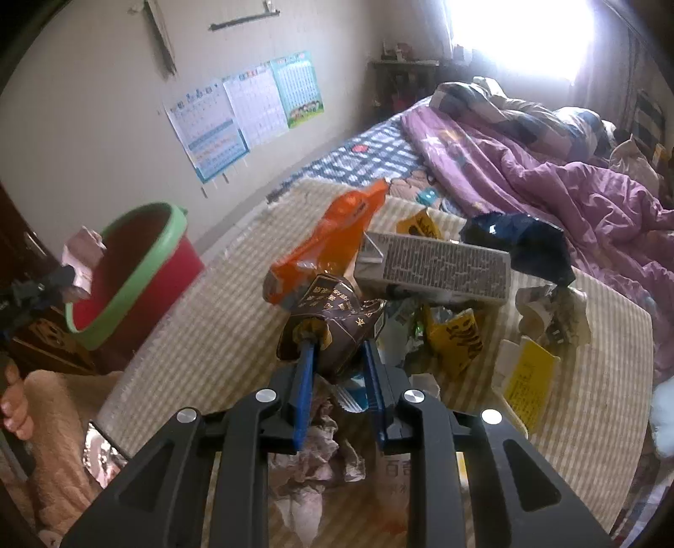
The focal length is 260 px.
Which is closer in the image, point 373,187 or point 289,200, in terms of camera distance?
point 373,187

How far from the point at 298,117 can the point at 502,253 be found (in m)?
2.019

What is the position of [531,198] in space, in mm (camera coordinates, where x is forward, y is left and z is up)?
(645, -639, 282)

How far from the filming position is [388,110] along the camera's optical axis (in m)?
2.244

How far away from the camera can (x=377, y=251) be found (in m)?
0.178

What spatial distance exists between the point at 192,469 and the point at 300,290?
134 millimetres

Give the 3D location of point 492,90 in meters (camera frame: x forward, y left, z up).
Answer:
(0.957, -0.876, 1.099)

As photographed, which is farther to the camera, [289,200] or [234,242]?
[289,200]

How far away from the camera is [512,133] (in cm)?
88.8

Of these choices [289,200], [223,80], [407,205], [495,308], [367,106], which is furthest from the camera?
[367,106]

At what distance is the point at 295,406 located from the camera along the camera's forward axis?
72 millimetres

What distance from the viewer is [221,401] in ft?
0.613

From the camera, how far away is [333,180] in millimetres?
915

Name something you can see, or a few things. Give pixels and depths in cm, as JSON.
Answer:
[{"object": "foil packet", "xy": [333, 324], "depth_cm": 11.6}, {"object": "snack bag", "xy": [333, 235], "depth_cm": 18.3}, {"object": "flat box", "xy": [438, 265], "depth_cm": 16.5}]

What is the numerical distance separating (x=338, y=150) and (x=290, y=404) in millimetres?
1180

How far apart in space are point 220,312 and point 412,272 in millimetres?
186

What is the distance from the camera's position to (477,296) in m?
0.152

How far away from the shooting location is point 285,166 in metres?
1.845
